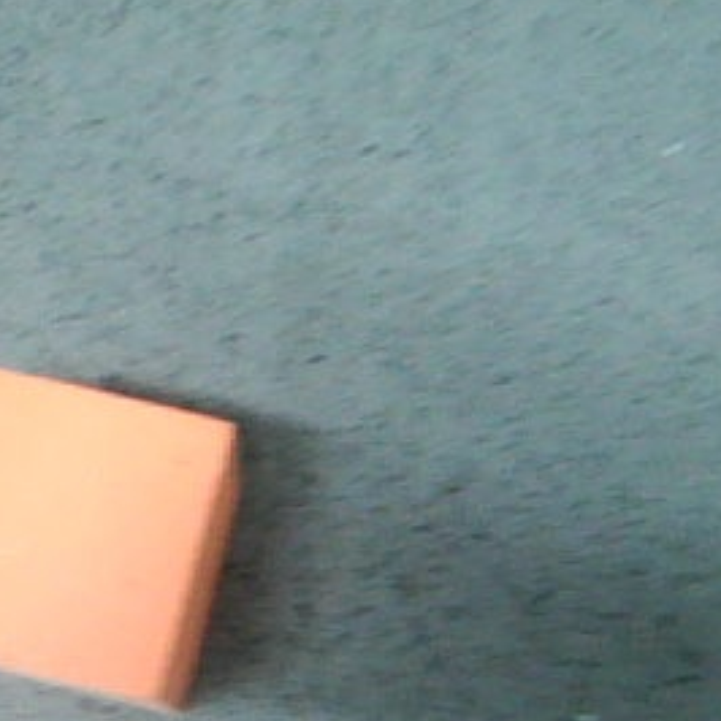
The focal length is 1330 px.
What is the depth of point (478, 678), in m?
0.332
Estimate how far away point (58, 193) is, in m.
0.370
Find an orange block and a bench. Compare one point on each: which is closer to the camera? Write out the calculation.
Orange block: pixel (63, 535), depth ≈ 27.9 cm
Bench: pixel (611, 166), depth ≈ 38.2 cm
Compare the depths: 27.9 < 38.2
Closer: orange block
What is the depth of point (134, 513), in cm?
28.1
